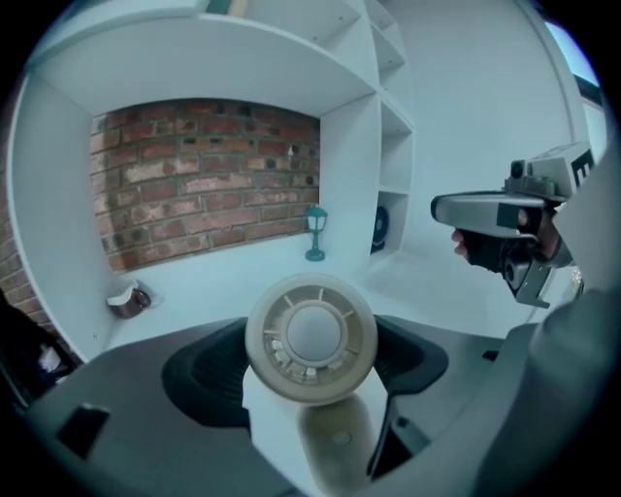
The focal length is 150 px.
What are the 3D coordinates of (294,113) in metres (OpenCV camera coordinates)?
(-0.059, -0.526, 0.456)

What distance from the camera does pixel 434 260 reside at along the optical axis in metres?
0.520

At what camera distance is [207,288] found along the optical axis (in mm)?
367

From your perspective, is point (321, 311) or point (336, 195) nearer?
point (321, 311)

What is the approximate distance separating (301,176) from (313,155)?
114mm

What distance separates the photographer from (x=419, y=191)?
19.84 inches

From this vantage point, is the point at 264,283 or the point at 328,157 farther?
the point at 328,157

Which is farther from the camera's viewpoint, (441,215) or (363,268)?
(363,268)

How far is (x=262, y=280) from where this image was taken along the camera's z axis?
1.394 feet

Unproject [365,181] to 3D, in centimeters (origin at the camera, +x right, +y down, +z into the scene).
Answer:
(15.5, -18.5, 37.5)

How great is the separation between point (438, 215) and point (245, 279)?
46.3 cm

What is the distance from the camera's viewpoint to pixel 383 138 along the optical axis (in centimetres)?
50.8

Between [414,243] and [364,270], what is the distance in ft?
1.067

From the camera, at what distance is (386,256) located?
21.49 inches

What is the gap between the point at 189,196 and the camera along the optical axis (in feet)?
1.191

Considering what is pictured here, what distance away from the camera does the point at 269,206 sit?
0.533m

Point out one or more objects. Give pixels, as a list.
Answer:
- fan [310, 338]

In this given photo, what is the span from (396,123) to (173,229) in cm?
82.2
